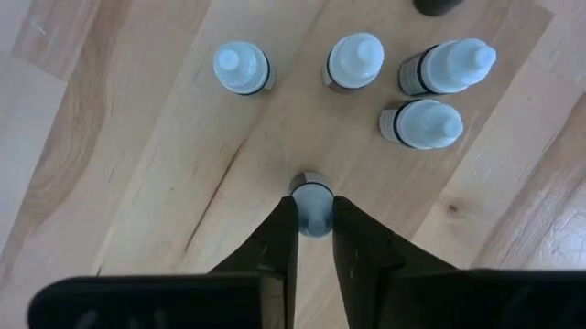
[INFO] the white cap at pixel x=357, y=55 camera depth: 92 mm.
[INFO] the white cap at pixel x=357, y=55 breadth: 18 mm.
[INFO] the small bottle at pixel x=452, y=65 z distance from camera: 93 mm.
